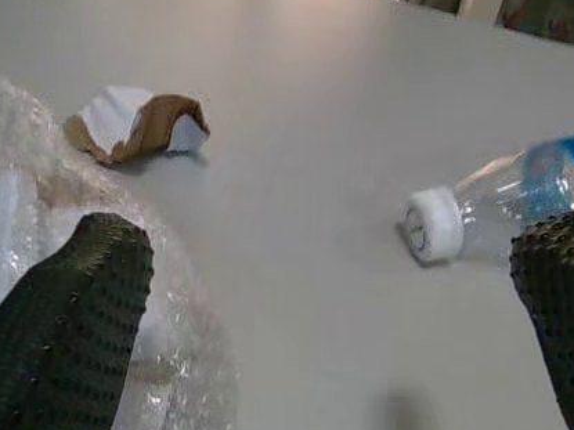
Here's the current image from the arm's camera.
Can you estimate how wide the white cap actually is? Reply in plain English.
Answer: That'd be about 26mm.
How far is the white cap from where the picture was taken? Reply in plain English.
Answer: It's 234mm away.
